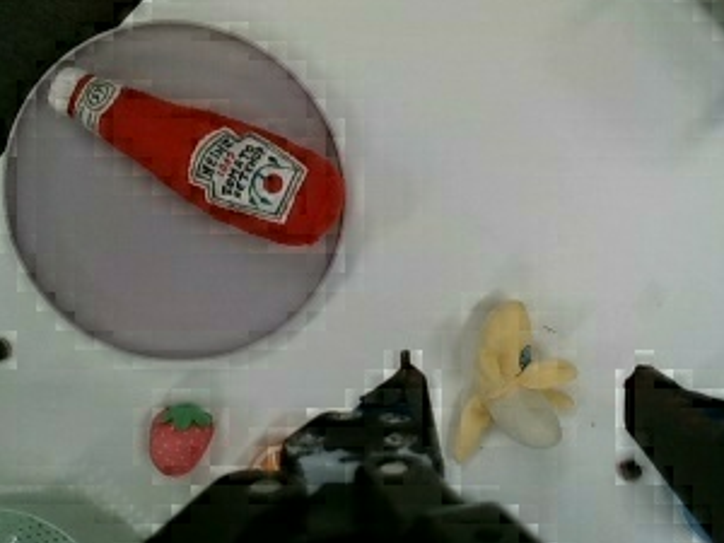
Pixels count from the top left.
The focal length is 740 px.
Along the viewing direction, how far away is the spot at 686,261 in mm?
About 557 millimeters.
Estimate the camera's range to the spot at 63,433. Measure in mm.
About 559 millimeters.
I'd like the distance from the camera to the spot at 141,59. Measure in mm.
About 565 millimeters.
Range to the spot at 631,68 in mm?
About 553 millimeters.
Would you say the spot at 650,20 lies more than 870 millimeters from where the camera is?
No.
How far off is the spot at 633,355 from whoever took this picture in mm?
About 557 millimeters.
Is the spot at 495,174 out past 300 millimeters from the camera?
Yes.
